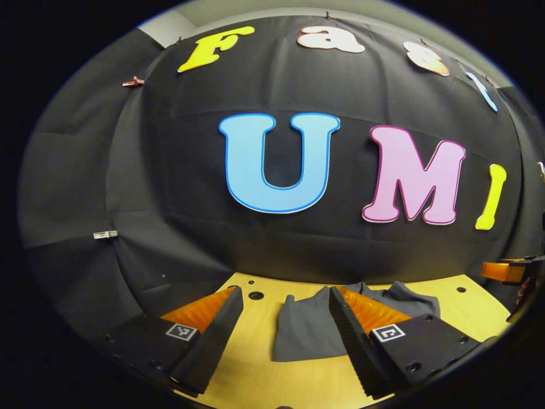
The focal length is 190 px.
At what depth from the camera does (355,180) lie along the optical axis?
1.420ft

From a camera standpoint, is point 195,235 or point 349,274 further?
point 195,235

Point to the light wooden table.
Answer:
[265, 374]

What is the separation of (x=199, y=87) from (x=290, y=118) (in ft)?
1.20

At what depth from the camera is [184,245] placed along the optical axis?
655 millimetres

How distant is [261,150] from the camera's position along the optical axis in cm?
47.2

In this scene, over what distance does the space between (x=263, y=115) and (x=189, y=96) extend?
312mm

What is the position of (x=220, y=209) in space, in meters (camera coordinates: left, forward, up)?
(0.167, 0.565, -0.017)

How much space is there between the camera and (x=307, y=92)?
0.41 metres

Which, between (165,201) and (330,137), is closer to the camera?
(330,137)

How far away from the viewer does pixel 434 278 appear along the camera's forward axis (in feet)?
1.49

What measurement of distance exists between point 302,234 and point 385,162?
0.33 meters

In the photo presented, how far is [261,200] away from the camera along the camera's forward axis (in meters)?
0.50

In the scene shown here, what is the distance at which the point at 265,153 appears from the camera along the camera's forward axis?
473mm

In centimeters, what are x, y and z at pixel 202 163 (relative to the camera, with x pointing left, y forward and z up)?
(22.1, 53.1, 14.7)

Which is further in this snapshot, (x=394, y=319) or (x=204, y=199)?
(x=204, y=199)

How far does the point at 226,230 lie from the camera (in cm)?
59.1

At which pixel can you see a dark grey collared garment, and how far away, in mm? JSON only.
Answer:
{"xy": [304, 329], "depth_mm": 369}

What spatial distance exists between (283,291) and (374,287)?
342 mm
